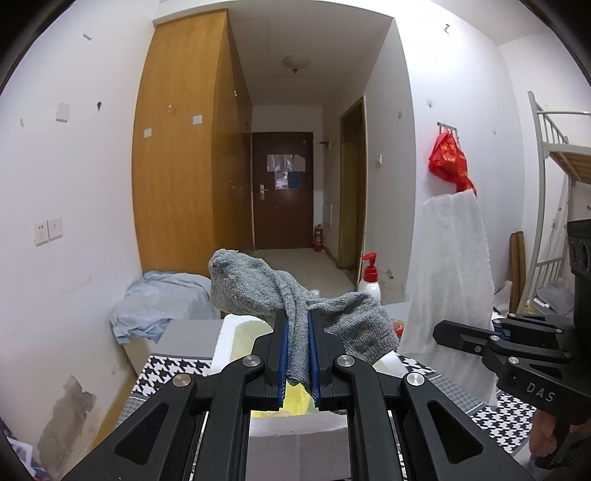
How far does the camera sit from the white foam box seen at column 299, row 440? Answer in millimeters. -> 122mm
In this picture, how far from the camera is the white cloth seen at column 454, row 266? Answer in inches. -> 5.1in
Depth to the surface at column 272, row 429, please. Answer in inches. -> 4.9in
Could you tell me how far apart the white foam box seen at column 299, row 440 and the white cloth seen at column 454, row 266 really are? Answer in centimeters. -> 16.2cm
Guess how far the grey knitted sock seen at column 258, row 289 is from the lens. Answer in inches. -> 5.6in
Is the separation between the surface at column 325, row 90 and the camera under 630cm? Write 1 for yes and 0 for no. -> 1
